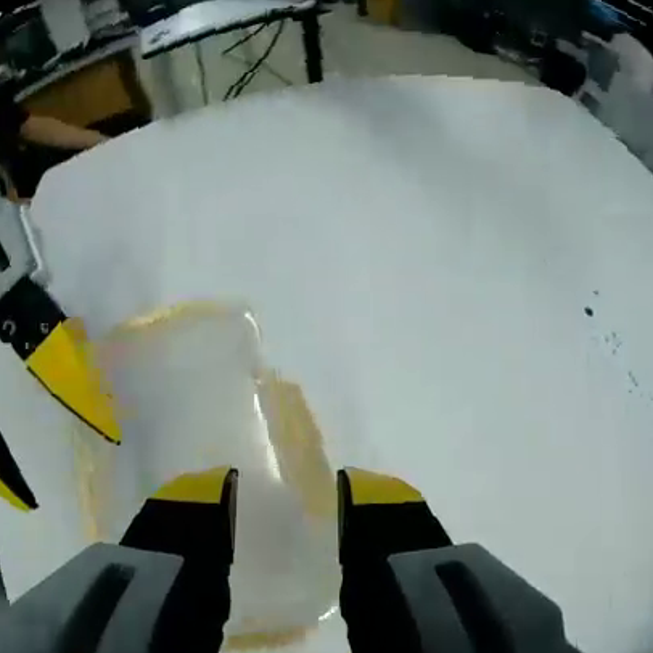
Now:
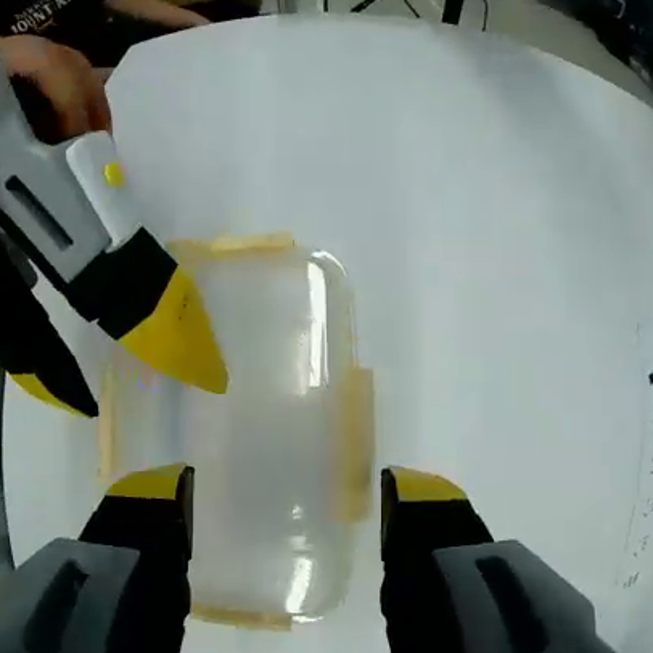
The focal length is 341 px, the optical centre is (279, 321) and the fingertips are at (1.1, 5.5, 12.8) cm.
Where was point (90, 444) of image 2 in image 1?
[76, 528]
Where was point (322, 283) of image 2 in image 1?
[242, 339]
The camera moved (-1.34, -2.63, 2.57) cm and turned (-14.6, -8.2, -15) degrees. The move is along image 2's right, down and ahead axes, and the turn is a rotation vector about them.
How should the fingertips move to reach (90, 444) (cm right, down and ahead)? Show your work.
Same point in image 1: (76, 528)
Lens distortion: too large to triangulate
Estimated depth ≈ 19.9 cm
Right of the camera ≈ -13.1 cm
Down from the camera ≈ 8.5 cm
Offset = (right, down, depth) − fingertips = (-13.1, 8.5, 19.9) − (1.1, 5.5, 12.8) = (-14.2, 3.0, 7.1) cm
Between the fingers? no
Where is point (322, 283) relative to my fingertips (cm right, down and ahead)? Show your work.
Same point in image 1: (242, 339)
Lens distortion: small
Corrected for the turn = (242, 339) rotated by (14.6, 8.2, 15) degrees = (298, 248)
Parallax in y = 248 − 283 = -35 px
Pixels from centre = 248 − 321 = -73 px
Depth = (focal length × move down − pixels from centre × move ahead) ÷ parallax = (341 × (-2.63) − (-73) × 2.57) ÷ (-35) = (-896.83 − (-187.61)) ÷ (-35) = -709.22 ÷ (-35) = 20.3 cm
Right of the camera = (x − centre x) × depth ÷ focal length = (322 − 279) × 20.3 ÷ 341 = 2.6 cm
Down from the camera = (y − centre y) × depth ÷ focal length = (283 − 321) × 20.3 ÷ 341 = -2.3 cm
Offset = (right, down, depth) − fingertips = (2.6, -2.3, 20.3) − (1.1, 5.5, 12.8) = (1.5, -7.8, 7.5) cm
Between the fingers? no
